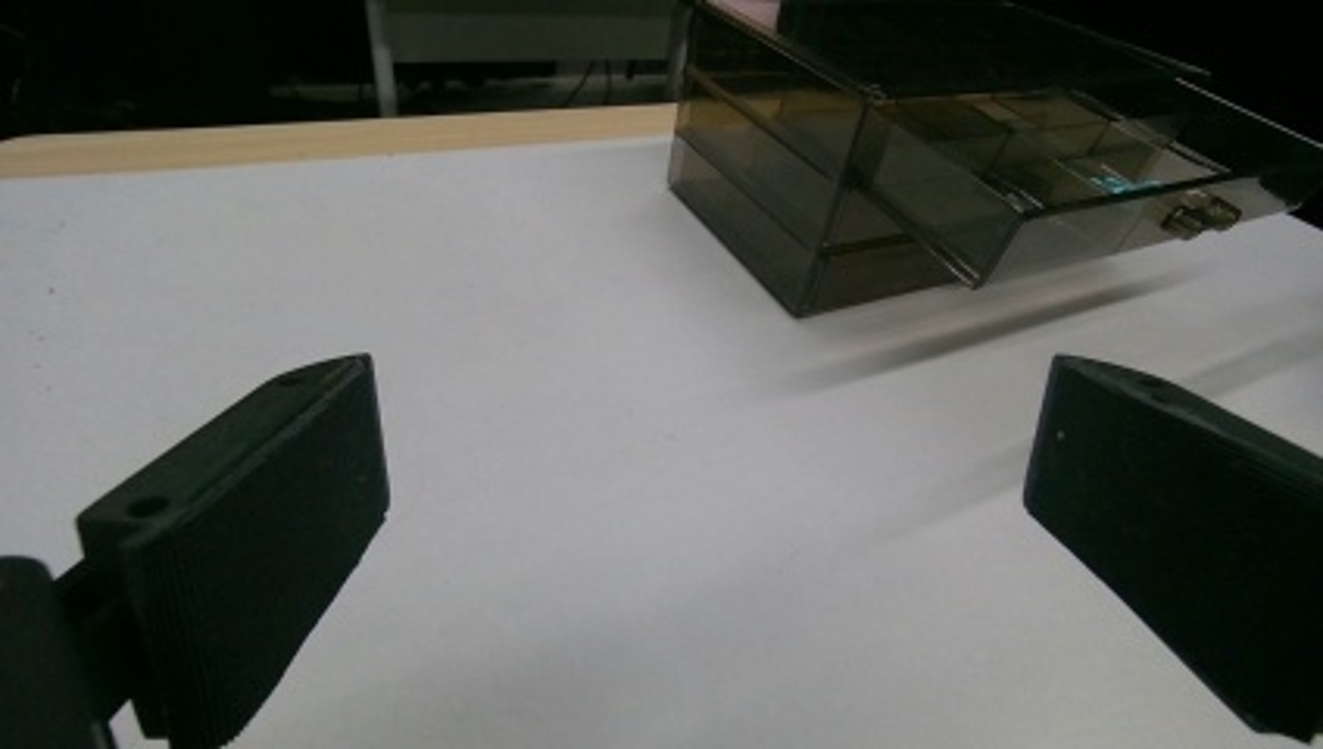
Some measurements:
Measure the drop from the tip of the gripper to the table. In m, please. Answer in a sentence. The fingertips are 0.112 metres off the table.
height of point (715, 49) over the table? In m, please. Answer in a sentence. Relative to the table, the height of point (715, 49) is 0.087 metres.
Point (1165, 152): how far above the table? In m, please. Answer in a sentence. Relative to the table, the height of point (1165, 152) is 0.075 metres.
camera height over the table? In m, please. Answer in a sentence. The camera is 0.186 metres above the table.
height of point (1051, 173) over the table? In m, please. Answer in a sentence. Measured up from the table, point (1051, 173) is at 0.067 metres.
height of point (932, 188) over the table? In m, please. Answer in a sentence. Measured up from the table, point (932, 188) is at 0.087 metres.
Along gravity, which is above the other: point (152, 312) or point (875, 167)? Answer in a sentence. Of point (152, 312) and point (875, 167), point (875, 167) is higher.
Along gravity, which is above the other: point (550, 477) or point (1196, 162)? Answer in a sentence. Of point (550, 477) and point (1196, 162), point (1196, 162) is higher.
